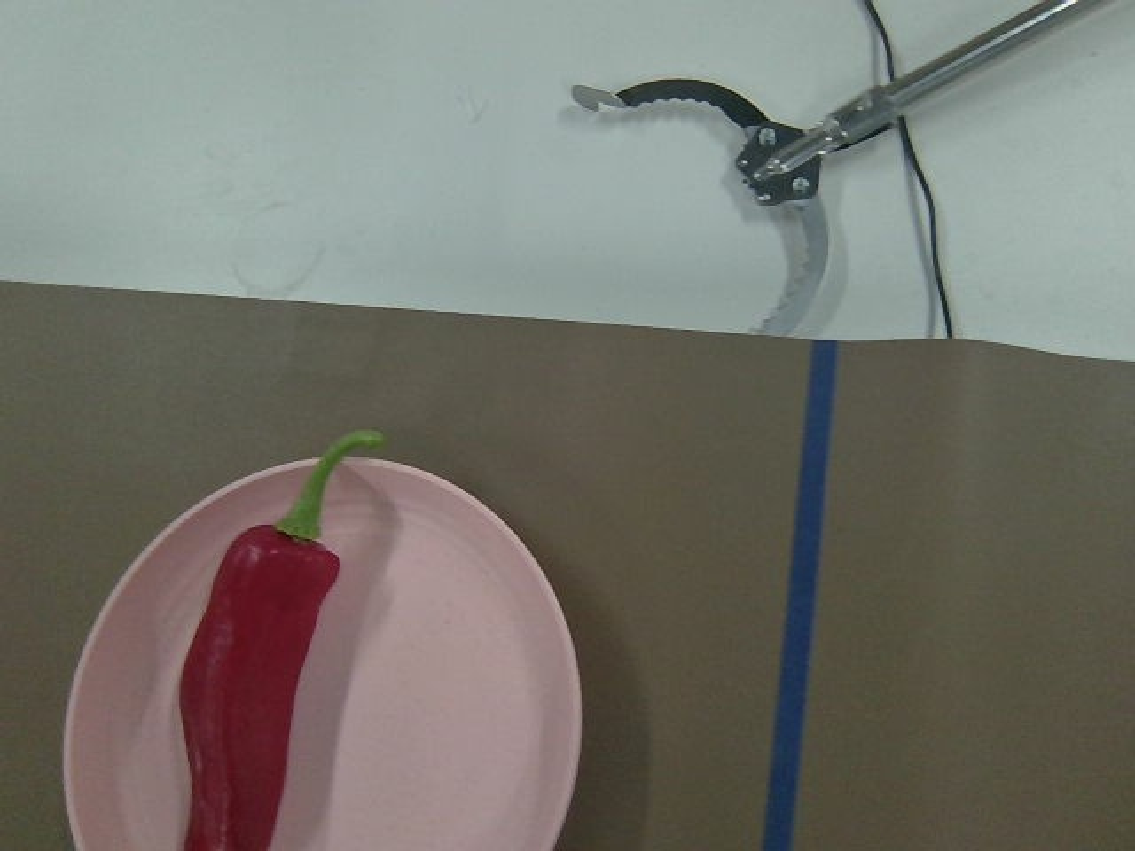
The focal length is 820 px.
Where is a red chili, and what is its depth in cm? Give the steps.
Pixel: (249, 692)
Edge pixels: (201, 619), (308, 648)
Size in the image = √((308 - 201)² + (648 - 619)²) = 111 px
Physical size ≈ 4.0 cm
Distance from the camera = focal length × physical size / size in the image = 820 × 4.0 / 111 = 29.5 cm
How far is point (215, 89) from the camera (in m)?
0.54
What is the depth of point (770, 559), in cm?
31.7
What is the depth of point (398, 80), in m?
0.52
